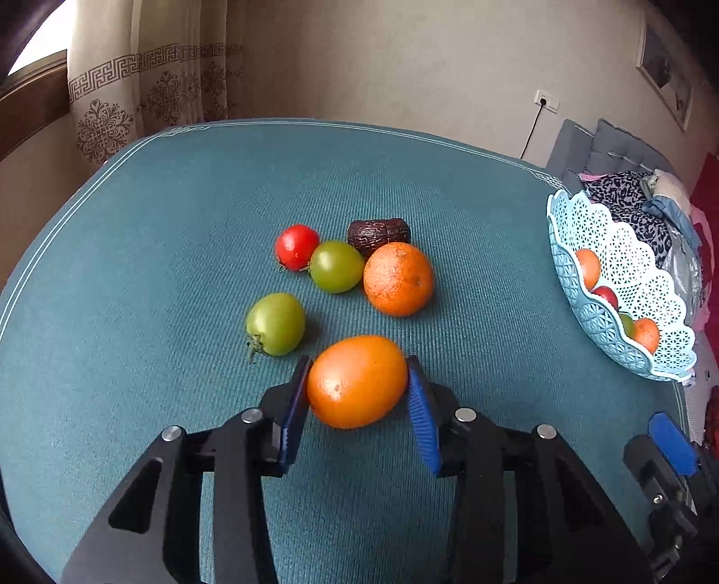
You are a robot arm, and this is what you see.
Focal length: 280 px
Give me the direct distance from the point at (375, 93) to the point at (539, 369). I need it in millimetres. 1340 millimetres
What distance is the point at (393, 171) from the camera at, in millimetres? 279 millimetres
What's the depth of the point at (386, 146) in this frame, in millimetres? 330 millimetres
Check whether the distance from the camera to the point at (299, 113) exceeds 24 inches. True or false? true
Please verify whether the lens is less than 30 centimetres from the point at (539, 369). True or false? true
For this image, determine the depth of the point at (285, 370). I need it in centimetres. 13.0 centimetres
